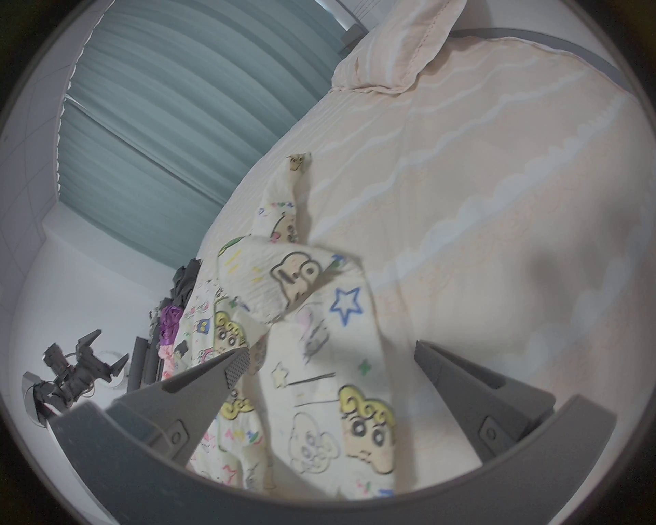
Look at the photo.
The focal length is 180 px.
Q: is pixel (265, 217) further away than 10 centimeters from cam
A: yep
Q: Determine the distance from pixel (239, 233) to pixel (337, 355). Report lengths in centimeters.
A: Estimated: 40.4 centimeters.
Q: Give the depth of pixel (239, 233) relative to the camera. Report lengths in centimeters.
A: 40.8 centimeters.
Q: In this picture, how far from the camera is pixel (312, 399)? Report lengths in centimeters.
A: It's roughly 9.0 centimeters from the lens.
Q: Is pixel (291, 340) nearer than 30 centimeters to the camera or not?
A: yep
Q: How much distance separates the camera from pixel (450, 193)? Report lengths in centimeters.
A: The camera is 9.1 centimeters from pixel (450, 193).
